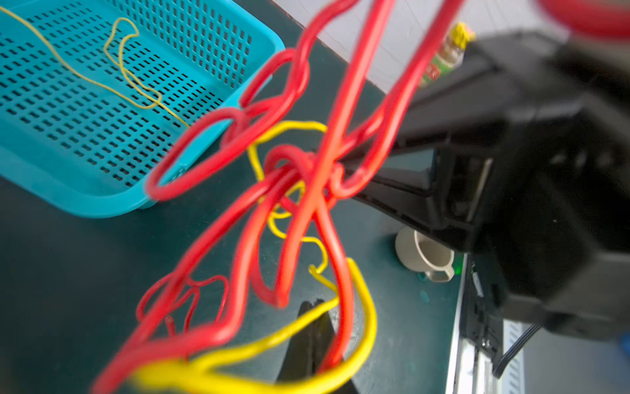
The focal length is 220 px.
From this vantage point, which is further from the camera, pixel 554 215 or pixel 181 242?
pixel 181 242

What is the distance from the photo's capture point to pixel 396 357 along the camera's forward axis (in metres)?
0.273

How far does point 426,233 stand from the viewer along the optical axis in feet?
0.330

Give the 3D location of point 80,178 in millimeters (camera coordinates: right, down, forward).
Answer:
(-239, -10, 229)

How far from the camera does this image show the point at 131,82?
28.5 cm

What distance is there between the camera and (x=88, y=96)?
26.3cm

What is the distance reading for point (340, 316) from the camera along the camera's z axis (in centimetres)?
6.8

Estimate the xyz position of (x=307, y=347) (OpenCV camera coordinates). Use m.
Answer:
(-0.001, 0.047, 0.071)

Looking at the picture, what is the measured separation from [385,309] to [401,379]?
0.071m

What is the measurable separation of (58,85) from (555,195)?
42.7 centimetres

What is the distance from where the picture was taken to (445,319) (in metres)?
0.319

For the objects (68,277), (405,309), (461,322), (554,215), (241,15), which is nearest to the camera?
(554,215)

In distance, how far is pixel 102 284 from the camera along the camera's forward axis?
20.5 cm

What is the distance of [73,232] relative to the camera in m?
0.212

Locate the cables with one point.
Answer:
(293,171)

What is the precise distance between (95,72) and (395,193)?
383 millimetres

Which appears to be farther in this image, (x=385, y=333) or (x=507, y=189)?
(x=385, y=333)
